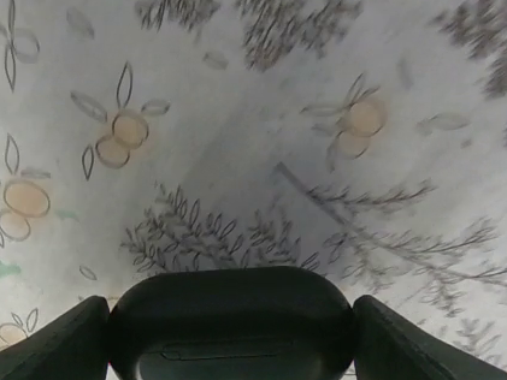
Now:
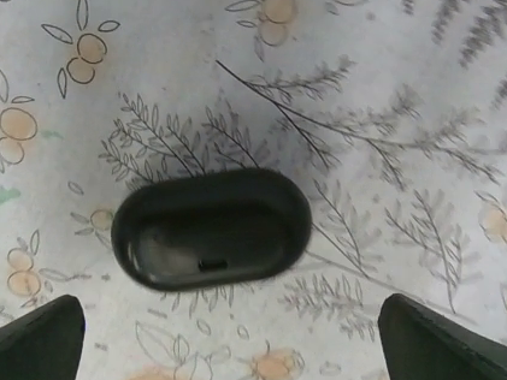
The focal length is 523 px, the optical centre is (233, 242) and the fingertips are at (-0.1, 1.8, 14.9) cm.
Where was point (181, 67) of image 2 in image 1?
[235, 165]
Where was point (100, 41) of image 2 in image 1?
[142, 123]
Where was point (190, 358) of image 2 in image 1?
out of view
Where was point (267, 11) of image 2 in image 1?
[350, 120]
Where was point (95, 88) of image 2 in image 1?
[128, 173]
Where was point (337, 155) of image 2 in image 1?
[391, 277]
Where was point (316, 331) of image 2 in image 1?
out of view
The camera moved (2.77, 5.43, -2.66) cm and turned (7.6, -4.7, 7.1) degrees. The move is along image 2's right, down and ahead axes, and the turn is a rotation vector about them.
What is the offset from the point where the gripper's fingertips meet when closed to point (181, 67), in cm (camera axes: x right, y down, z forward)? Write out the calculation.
In image 1: (235, 165)
Lens distortion: small
Without the rotation = (235, 165) rotated by (-7.6, 4.7, -7.1) degrees = (273, 232)
Parallax in y = 232 - 67 = 165 px
Pixels from centre = 232 - 242 = -10 px
Depth = (focal length × move down - pixels from centre × move ahead) / parallax = (523 × 5.43 - (-10) × (-2.66)) / 165 = (2839.89 - 26.6) / 165 = 2813.29 / 165 = 17.1 cm
Right of the camera = (x - centre x) × depth / focal length = (181 - 233) × 17.1 / 523 = -1.7 cm
Down from the camera = (y - centre y) × depth / focal length = (67 - 242) × 17.1 / 523 = -5.7 cm
From the fingertips = (right, down, depth) - fingertips = (-1.7, -5.7, 17.1) - (-0.1, 1.8, 14.9) = (-1.6, -7.5, 2.2) cm
Would closing now pinch that exact spot? no
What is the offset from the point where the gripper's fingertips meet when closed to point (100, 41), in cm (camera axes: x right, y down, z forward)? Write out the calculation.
In image 1: (142, 123)
Lens distortion: small
Without the rotation = (142, 123) rotated by (-7.6, 4.7, -7.1) degrees = (178, 204)
Parallax in y = 204 - 41 = 163 px
Pixels from centre = 204 - 242 = -38 px
Depth = (focal length × move down - pixels from centre × move ahead) / parallax = (523 × 5.43 - (-38) × (-2.66)) / 163 = (2839.89 - 101.08) / 163 = 2738.81 / 163 = 16.8 cm
Right of the camera = (x - centre x) × depth / focal length = (100 - 233) × 16.8 / 523 = -4.3 cm
Down from the camera = (y - centre y) × depth / focal length = (41 - 242) × 16.8 / 523 = -6.5 cm
From the fingertips = (right, down, depth) - fingertips = (-4.3, -6.5, 16.8) - (-0.1, 1.8, 14.9) = (-4.2, -8.3, 1.9) cm
Would closing now pinch that exact spot? no
